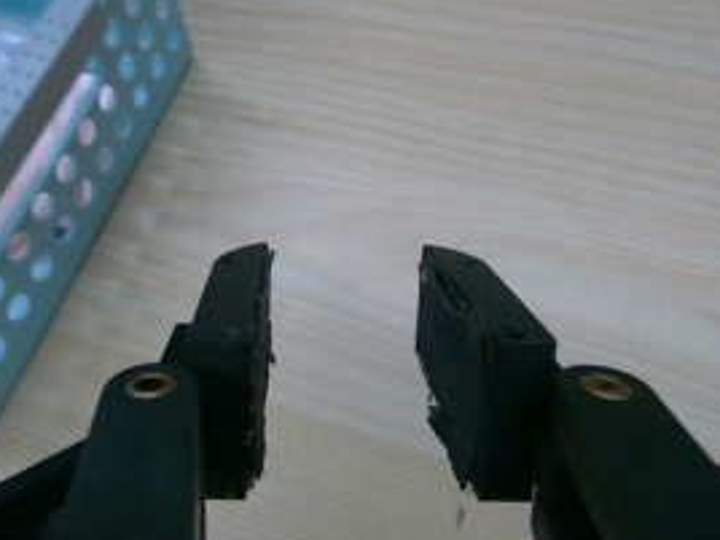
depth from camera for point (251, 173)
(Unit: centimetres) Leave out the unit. 22.3
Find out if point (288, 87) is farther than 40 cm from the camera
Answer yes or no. No.
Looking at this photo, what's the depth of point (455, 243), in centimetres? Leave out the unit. 20.9
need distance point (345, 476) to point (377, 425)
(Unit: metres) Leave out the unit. 0.018
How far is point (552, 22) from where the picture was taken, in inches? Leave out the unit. 9.8
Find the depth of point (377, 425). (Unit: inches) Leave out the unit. 7.3
